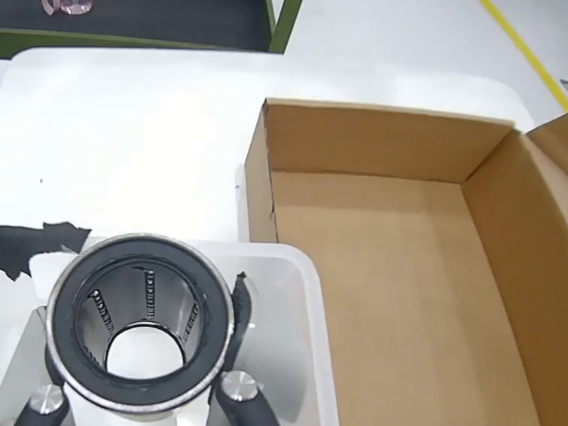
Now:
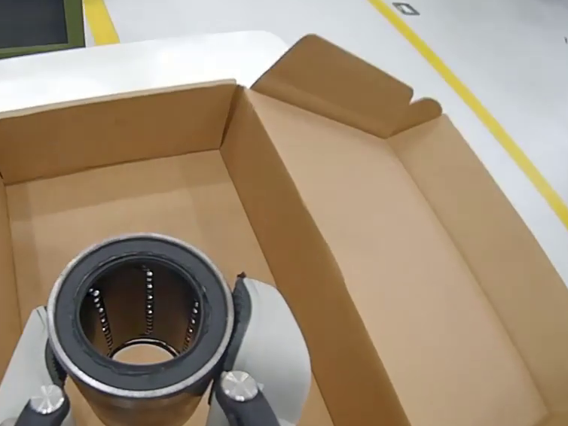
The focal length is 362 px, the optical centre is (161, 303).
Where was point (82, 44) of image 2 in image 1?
[281, 55]
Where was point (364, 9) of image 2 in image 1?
[529, 78]
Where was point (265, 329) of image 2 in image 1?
moved
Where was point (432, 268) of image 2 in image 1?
out of view
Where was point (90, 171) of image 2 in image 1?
[331, 175]
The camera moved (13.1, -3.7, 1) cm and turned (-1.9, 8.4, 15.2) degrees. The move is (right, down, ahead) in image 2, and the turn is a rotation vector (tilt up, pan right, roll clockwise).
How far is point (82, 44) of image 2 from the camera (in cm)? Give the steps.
Same point in image 1: (281, 55)
Lens distortion: too large to triangulate
Depth by eye ~ 60.7 cm
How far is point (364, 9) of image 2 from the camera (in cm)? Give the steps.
Same point in image 1: (529, 78)
Lens distortion: too large to triangulate
Depth by eye ~ 144.0 cm
